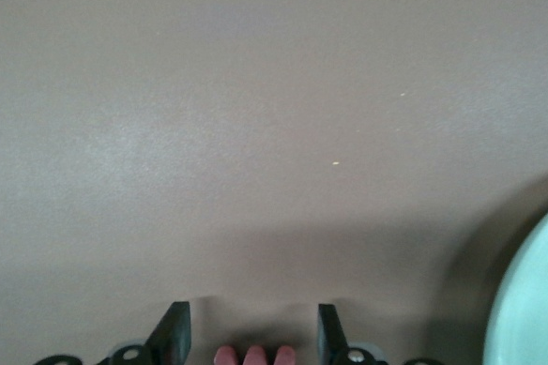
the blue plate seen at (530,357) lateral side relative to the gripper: right
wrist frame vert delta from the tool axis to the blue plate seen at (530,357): 1.5 centimetres down
